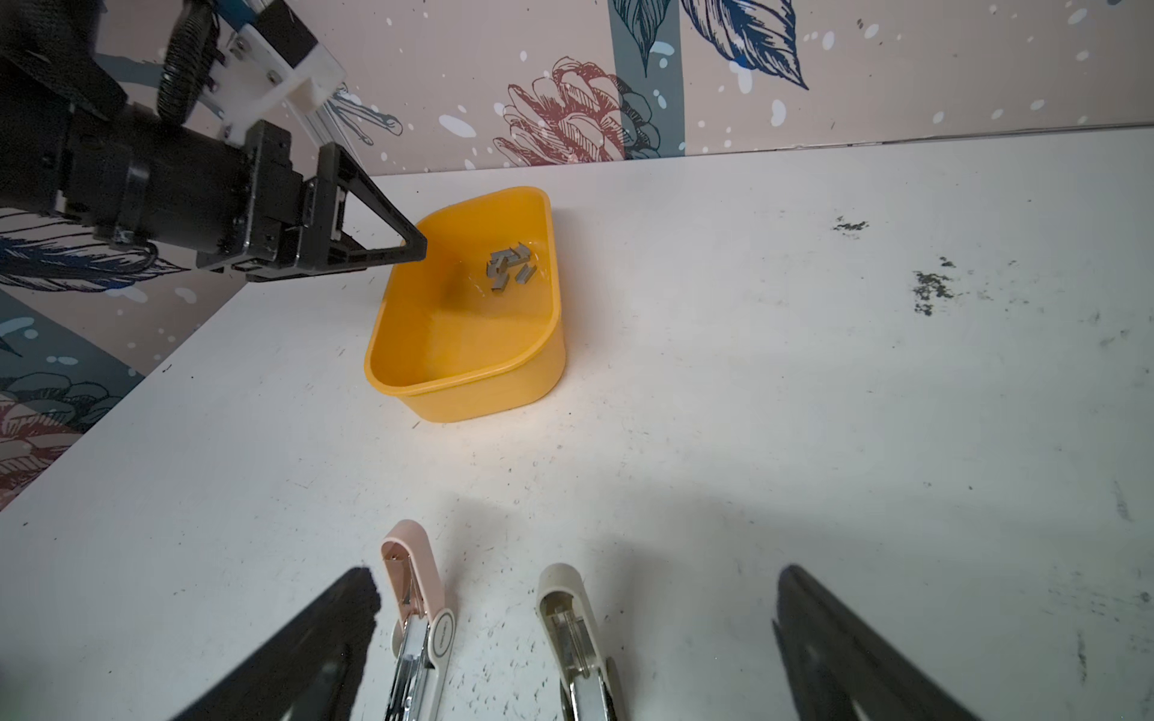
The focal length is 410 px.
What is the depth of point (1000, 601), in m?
0.201
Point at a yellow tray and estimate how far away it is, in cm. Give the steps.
Pixel: (466, 346)
Edge pixels: (378, 314), (559, 297)
Span in pixels = sqrt((559 - 378)**2 + (314 - 297)**2) = 182 px
True span ~ 16.9 cm
Depth = focal length * true span / span in pixels = 410 * 16.9 / 182 = 38.1 cm
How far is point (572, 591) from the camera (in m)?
0.189
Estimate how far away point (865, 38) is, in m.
0.427
